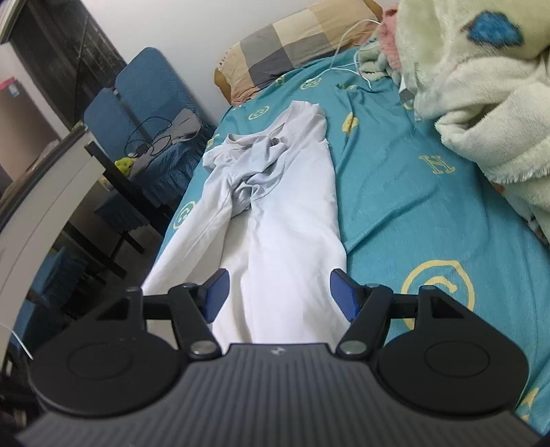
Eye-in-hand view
Need depth of the bed at (412, 213) from the camera. Give it in cm. Answer: 26.1 centimeters
The surface at (314, 43) or the surface at (219, 256), which one's closer? Answer: the surface at (219, 256)
I wonder if the surface at (120, 250) is further away from the camera than the surface at (228, 138). Answer: yes
distance camera the surface at (197, 196)
Give it in cm. Answer: 56.7 centimeters
How far back from the lens is the surface at (429, 116)? Give it in cm. Answer: 26.3 centimeters
Give the depth of the surface at (82, 71) relative to the camera. Give it in cm. Answer: 116.5 centimeters
